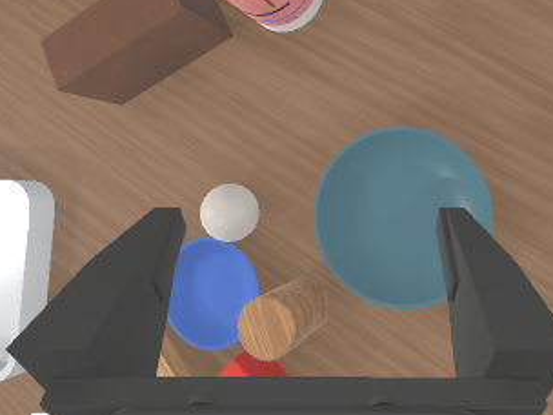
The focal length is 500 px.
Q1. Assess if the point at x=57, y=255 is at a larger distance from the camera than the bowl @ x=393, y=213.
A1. yes

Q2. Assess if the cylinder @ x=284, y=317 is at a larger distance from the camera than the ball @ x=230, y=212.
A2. no

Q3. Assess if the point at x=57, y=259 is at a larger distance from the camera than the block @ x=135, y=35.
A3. yes

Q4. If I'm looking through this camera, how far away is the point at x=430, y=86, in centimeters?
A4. 33.9 cm

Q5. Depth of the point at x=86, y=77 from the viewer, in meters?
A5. 0.383 m

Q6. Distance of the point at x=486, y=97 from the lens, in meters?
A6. 0.323 m

